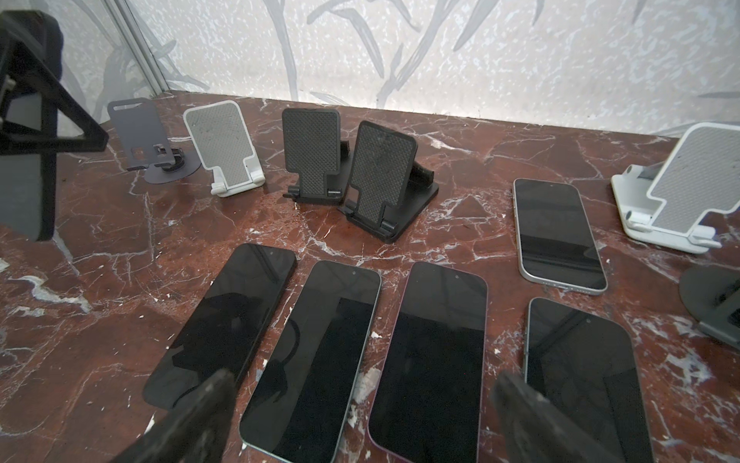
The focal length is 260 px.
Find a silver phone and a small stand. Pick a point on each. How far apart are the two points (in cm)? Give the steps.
Silver phone: at (556, 245), depth ≈ 26.8 cm
Small stand: at (397, 187), depth ≈ 26.0 cm
Gap in the image plane ≈ 17.4 cm
Depth gap = 26.8 − 26.0 = 0.8 cm
Total distance = √(gap in the image plane² + depth gap²) = √(17.4² + 0.8²) = 17.4 cm
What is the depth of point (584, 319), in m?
0.216
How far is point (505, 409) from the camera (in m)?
0.086
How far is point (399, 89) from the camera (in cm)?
52.3
